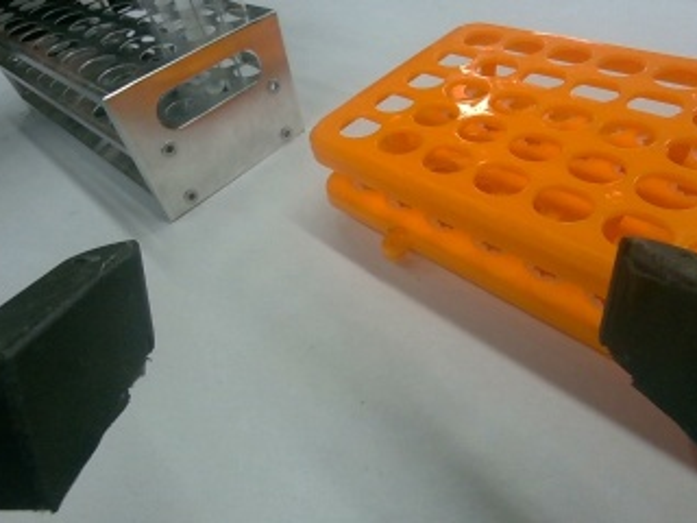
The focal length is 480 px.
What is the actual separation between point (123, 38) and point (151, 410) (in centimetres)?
19.7

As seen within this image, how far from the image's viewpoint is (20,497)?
0.200 ft

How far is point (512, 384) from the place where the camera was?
0.164m

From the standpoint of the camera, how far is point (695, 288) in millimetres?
69

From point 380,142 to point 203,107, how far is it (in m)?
0.109

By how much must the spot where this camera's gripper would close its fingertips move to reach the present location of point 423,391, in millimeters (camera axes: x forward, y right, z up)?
(55, 19, -39)

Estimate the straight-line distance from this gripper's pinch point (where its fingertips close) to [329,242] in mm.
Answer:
116

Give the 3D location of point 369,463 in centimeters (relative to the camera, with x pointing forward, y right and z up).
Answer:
(15.3, 0.7, -6.5)

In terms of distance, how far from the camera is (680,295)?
0.071 metres

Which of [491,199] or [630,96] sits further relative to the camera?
[630,96]

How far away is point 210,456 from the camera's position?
0.537 feet

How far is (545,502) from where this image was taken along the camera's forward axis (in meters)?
0.138

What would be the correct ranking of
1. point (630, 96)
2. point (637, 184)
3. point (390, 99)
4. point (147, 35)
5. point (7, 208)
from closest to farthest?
point (637, 184) → point (630, 96) → point (390, 99) → point (147, 35) → point (7, 208)

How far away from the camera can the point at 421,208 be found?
175 millimetres

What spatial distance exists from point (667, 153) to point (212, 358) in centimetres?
18.2

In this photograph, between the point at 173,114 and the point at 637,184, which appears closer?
the point at 637,184

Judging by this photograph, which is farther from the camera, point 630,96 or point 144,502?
point 630,96

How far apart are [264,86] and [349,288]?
0.131 m

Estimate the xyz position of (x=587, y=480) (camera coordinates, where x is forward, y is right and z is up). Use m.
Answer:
(0.140, 0.070, -0.065)

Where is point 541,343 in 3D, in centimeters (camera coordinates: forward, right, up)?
(17.3, 7.0, -3.0)

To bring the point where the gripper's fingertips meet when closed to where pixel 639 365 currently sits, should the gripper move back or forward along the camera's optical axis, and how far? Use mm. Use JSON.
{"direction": "back", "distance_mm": 32}

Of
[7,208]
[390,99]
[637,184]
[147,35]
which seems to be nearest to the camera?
[637,184]

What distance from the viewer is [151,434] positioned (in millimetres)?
173

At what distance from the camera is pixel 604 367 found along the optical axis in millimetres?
163

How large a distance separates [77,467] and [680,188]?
173mm

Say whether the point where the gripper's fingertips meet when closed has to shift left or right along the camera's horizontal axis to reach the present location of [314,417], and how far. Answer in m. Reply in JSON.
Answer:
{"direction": "left", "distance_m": 0.019}
